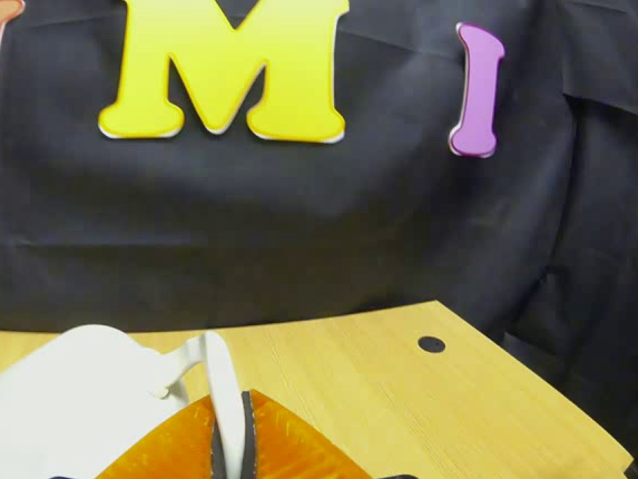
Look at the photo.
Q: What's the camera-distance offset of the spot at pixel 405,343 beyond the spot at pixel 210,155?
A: 0.142 m.
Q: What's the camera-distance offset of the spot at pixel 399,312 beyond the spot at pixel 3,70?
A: 0.419 m.
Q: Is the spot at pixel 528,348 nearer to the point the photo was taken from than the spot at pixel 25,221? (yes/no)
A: No.
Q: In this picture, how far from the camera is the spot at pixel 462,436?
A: 0.382 m.
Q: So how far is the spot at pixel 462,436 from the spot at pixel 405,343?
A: 0.226 m.
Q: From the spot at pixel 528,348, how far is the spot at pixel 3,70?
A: 1.233 m.
